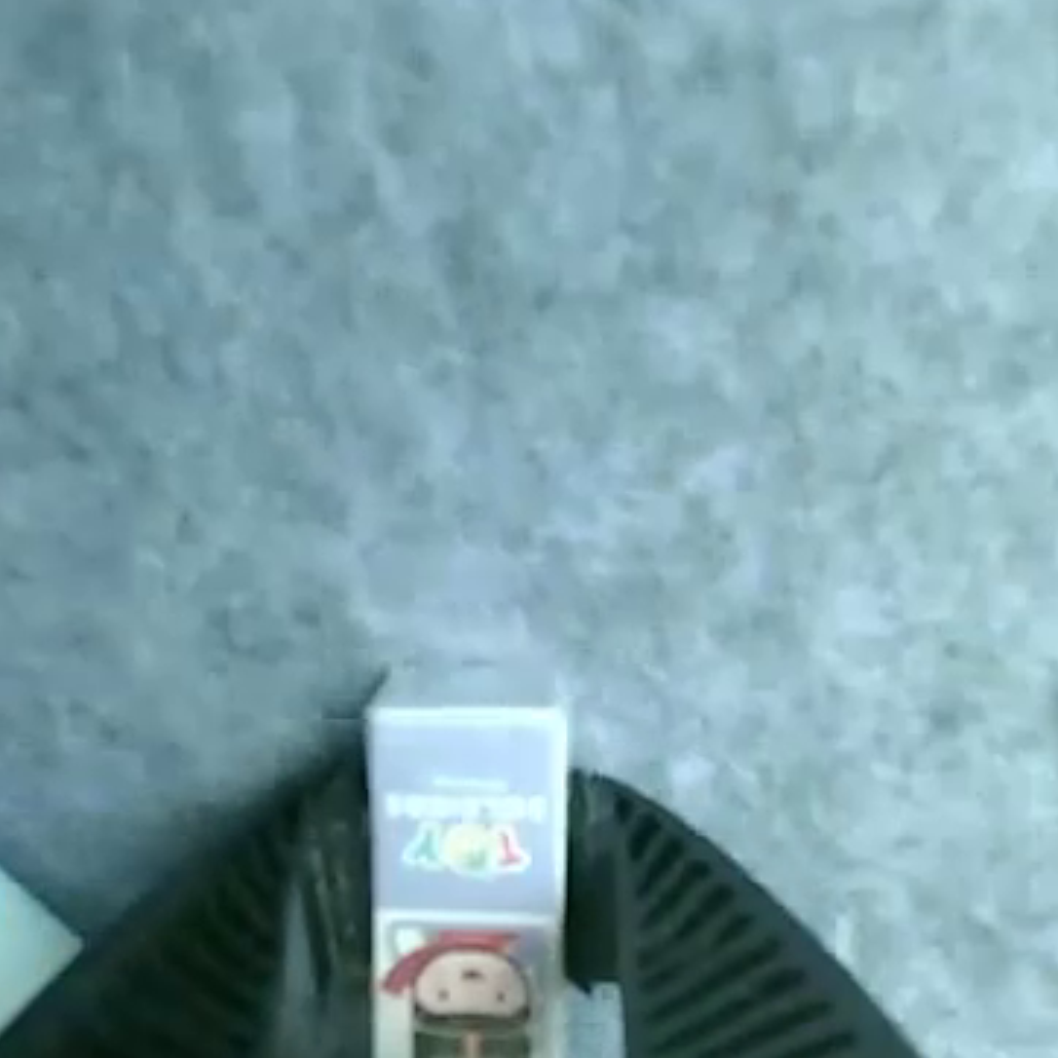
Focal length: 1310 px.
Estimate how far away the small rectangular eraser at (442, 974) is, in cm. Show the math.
True size ≈ 1.6 cm
Edges: (372, 974), (559, 974)
Size in the image = 559 - 372 = 187 px
Depth = focal length · true size / size in the image = 1310 · 1.6 / 187 = 11.2 cm
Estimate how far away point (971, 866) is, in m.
0.12
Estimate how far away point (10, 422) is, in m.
0.11
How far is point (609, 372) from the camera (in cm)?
10.8
